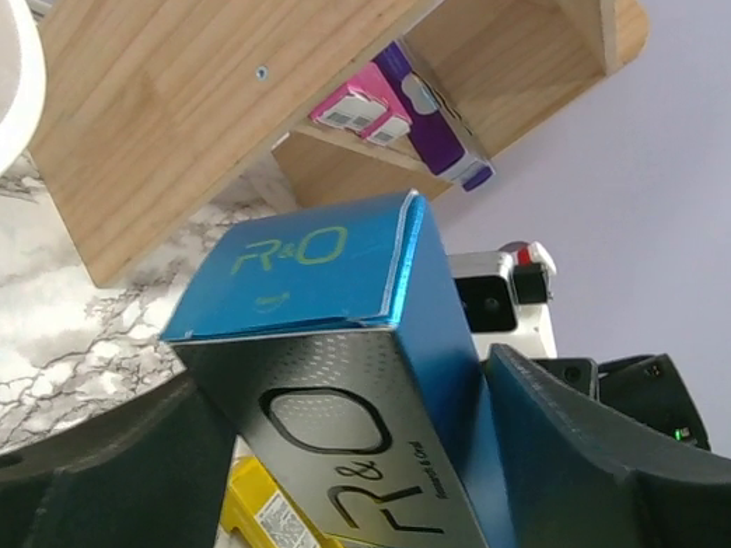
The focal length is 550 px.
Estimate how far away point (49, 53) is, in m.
0.416
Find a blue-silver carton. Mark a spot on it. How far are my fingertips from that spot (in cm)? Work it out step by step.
Where the fingertips would meet: pixel (369, 359), depth ≈ 14.9 cm
Blue-silver carton: pixel (319, 324), depth ≈ 9.3 cm
Forward = object depth − fingertip depth = 9.3 − 14.9 = -5.6 cm
Right of the fingertips ≈ -0.6 cm
Down from the fingertips ≈ -1.3 cm
Total distance = √(forward² + right² + down²) = √((-5.6)² + (-0.6)² + (-1.3)²) = 5.8 cm
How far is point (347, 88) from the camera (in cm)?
34.1
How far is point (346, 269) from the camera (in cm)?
10.0
